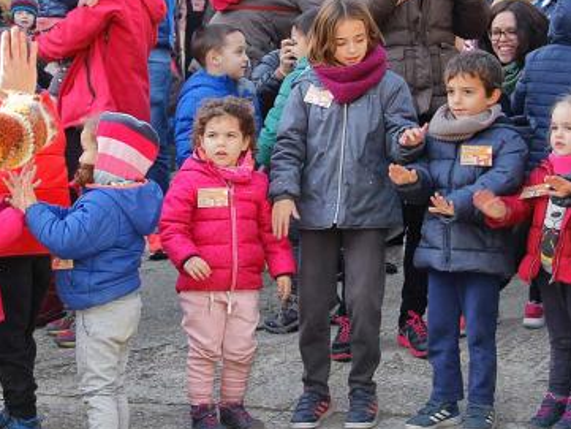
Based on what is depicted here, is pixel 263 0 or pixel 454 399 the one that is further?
pixel 263 0

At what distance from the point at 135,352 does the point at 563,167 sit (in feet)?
7.36

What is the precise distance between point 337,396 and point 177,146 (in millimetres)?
1469

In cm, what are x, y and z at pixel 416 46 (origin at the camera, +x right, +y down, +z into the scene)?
(57, -73, 706)

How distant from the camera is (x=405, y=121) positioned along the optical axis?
6.12m

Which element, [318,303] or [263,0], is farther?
[263,0]

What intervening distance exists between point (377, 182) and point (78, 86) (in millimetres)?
1773

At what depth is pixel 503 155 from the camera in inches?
238

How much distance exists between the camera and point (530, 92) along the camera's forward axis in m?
6.96

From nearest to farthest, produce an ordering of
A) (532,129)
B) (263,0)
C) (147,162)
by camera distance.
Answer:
(147,162), (532,129), (263,0)

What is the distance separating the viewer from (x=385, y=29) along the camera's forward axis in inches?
278

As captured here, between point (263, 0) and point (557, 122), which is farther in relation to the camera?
point (263, 0)

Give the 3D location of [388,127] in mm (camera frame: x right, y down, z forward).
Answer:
(389, -331, 6152)

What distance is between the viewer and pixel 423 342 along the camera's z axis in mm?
7003

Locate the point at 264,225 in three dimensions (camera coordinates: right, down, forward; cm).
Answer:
(-8, 4, 601)

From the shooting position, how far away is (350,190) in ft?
19.9

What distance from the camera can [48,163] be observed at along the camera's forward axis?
19.2ft

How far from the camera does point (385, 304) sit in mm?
8008

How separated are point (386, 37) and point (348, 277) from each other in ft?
4.52

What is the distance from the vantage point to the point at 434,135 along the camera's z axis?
616 cm

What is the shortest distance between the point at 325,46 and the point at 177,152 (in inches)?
53.7

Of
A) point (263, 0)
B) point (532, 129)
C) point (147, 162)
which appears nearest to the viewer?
point (147, 162)

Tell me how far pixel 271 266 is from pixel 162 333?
166 centimetres
